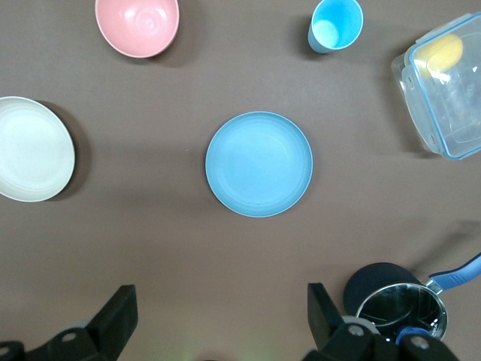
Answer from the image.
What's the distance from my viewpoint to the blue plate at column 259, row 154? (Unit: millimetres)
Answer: about 558 mm
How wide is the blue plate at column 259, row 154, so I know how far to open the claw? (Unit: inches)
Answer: about 7.9 in
